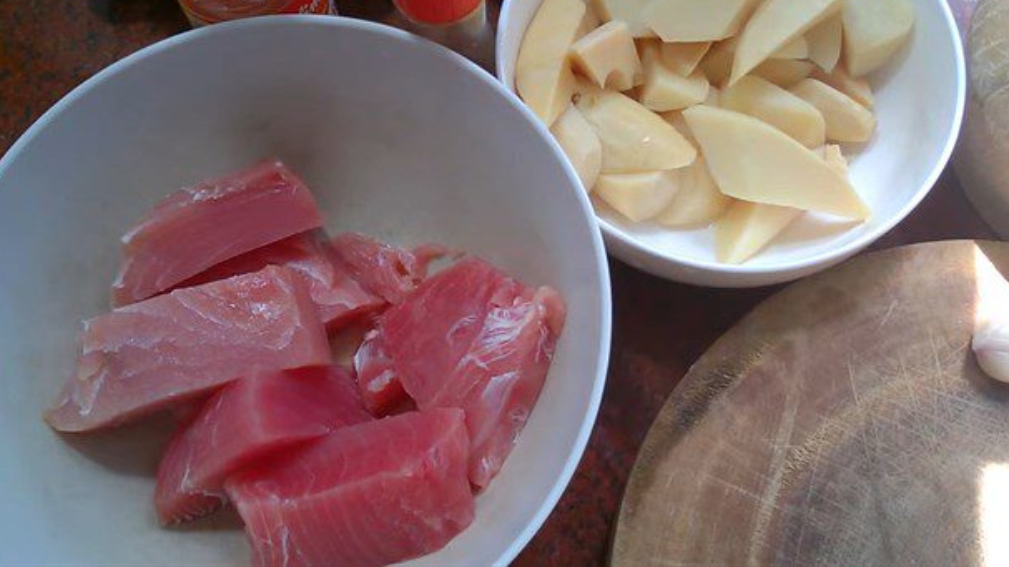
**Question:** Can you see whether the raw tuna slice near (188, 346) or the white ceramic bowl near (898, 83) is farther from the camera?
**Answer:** white ceramic bowl

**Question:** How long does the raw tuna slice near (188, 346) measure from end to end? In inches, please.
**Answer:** 4.3

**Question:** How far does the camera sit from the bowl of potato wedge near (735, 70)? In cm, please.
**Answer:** 59.4

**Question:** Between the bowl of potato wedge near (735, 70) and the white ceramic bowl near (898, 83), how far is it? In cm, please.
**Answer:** 8.0

